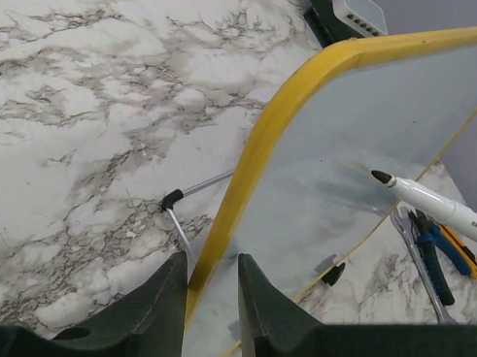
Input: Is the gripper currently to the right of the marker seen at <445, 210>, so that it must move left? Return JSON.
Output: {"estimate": false}
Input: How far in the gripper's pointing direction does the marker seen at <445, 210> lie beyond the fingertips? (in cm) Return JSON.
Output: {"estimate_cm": 0.8}
